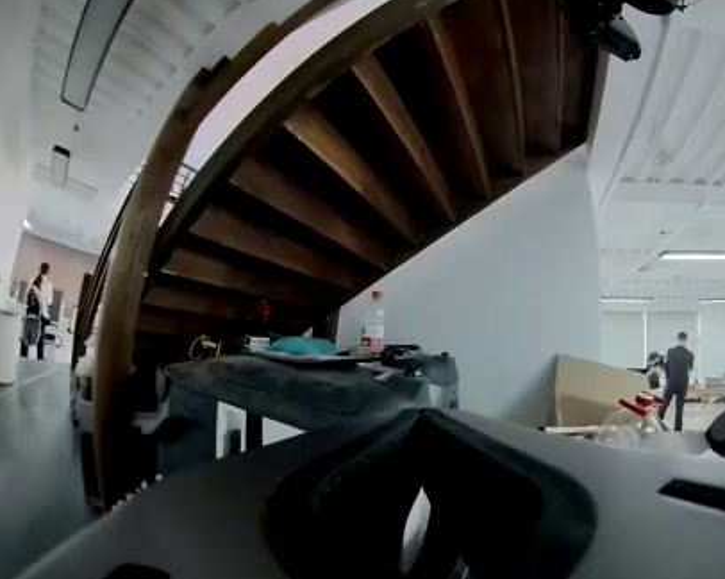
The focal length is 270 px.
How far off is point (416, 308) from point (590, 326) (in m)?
1.063

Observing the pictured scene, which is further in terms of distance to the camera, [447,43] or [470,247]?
[470,247]

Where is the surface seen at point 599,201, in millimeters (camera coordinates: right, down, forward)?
(1864, -716, 1579)

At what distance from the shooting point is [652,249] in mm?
2125

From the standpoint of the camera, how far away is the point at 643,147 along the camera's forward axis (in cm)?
111.1

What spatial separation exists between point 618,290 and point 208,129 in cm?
554.6

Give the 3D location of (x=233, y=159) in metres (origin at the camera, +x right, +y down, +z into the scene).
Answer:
(-0.432, -0.409, 0.812)

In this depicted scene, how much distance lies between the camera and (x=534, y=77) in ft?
2.856

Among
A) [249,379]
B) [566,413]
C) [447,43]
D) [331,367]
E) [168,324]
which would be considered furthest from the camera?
[168,324]

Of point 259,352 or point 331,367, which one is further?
point 259,352

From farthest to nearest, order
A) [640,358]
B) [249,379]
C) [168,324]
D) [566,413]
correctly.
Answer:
[640,358] → [168,324] → [566,413] → [249,379]

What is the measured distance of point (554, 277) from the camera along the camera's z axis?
131.2cm

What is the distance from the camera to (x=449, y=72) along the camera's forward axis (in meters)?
0.747

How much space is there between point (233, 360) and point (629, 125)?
2008mm

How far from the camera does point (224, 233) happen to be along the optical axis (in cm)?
110.2

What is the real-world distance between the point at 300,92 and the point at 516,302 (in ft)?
4.788

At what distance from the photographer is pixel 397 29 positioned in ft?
1.902

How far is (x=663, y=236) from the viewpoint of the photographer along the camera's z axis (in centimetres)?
189.0

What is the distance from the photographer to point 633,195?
147.9cm

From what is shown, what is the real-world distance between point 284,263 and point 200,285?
17.89 inches

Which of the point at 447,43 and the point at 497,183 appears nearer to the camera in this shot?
the point at 447,43

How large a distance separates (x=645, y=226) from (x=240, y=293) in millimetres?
3755

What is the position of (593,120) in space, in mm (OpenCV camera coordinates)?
(1236, -953, 989)
